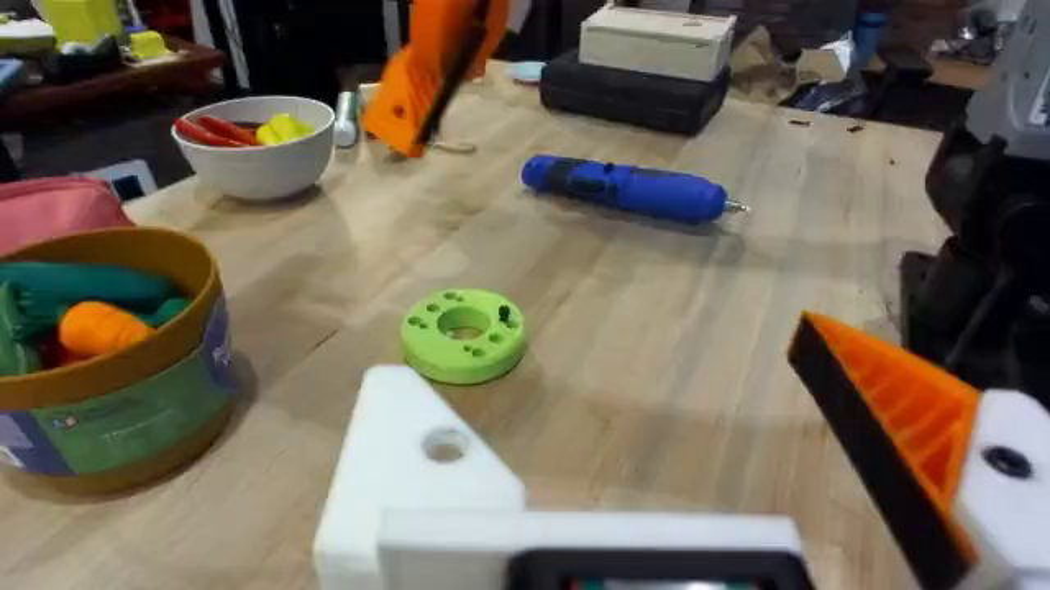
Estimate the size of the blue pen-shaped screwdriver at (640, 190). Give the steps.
Actual span ≈ 23.4 cm
Endpoints: (520, 169), (746, 210)
Span in the image = sqrt((746 - 520)^2 + (210 - 169)^2) = 230 px
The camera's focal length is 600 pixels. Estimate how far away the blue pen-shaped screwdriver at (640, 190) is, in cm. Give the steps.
Depth = focal length * actual span / span in the image = 600 * 23.4 / 230 = 61.0 cm
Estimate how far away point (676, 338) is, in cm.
44.6
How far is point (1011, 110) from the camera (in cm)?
32.5
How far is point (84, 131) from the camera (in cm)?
303.1
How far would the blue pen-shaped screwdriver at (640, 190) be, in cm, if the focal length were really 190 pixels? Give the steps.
Depth = focal length * actual span / span in the image = 190 * 23.4 / 230 = 19.3 cm
